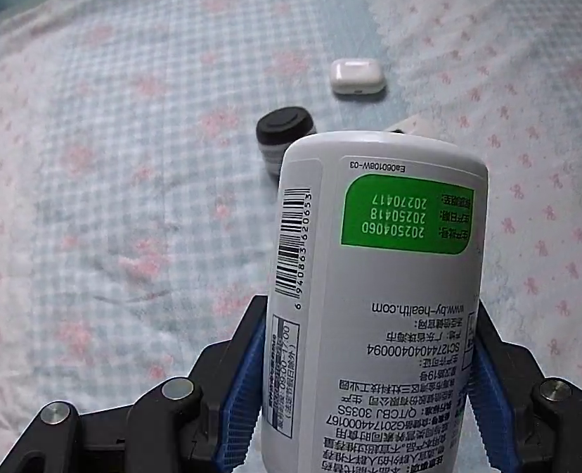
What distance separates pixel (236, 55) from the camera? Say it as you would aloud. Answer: Forty-seven centimetres
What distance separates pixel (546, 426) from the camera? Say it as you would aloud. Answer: Seven centimetres
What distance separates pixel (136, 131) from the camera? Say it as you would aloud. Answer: Forty-five centimetres
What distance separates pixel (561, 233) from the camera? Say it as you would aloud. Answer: Thirty-six centimetres
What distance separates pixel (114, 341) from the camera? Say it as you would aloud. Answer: Thirty-seven centimetres
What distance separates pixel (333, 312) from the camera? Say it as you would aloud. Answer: Eight centimetres
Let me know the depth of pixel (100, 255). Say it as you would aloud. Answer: Forty centimetres
